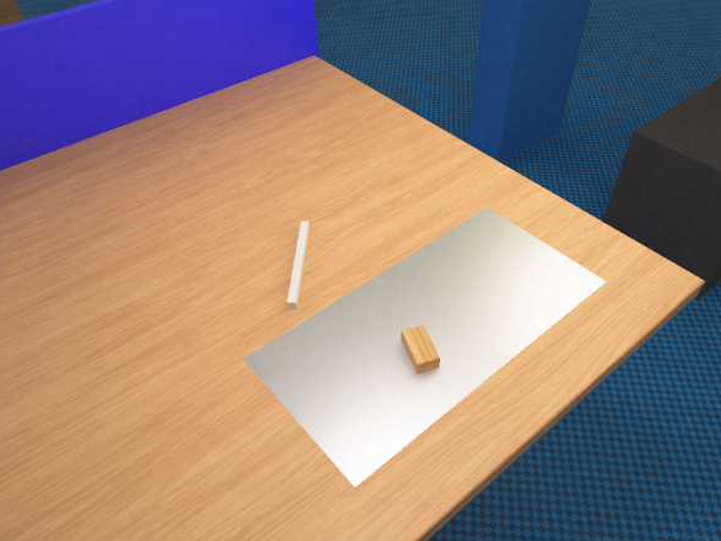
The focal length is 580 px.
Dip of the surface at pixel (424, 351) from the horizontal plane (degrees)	0
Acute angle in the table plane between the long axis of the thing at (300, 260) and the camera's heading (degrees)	5
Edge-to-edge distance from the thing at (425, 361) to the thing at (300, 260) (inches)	5.8
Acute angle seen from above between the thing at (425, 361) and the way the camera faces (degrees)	15
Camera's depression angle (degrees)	45
